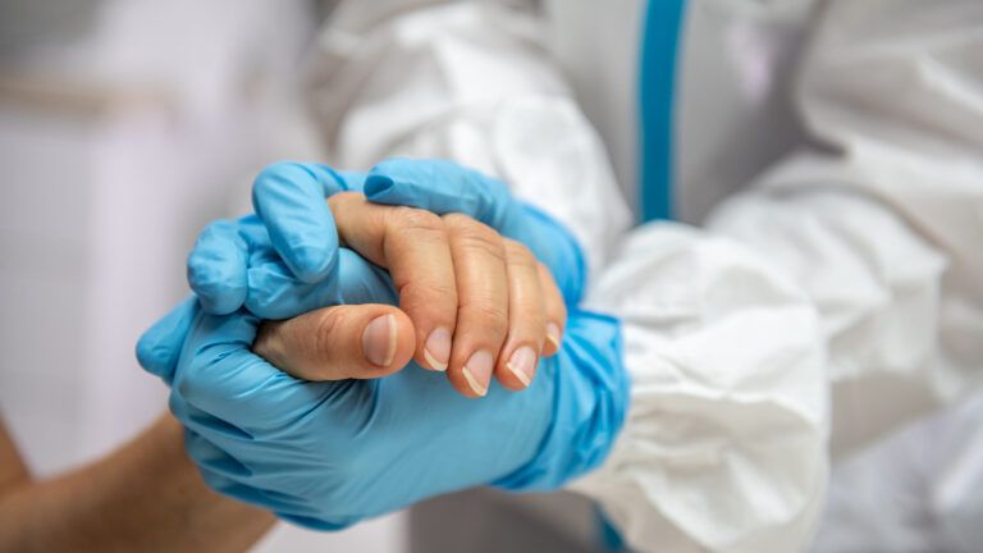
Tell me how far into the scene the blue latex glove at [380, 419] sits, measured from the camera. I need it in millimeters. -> about 492 millimeters
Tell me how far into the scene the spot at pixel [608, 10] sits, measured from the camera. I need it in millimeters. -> about 729 millimeters
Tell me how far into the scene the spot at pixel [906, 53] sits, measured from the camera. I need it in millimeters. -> about 679 millimeters
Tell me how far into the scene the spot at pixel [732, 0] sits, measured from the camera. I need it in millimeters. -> about 732 millimeters
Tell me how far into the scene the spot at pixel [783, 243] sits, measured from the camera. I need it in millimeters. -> about 688 millimeters
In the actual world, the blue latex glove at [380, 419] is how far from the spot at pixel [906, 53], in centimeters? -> about 36.2 centimeters
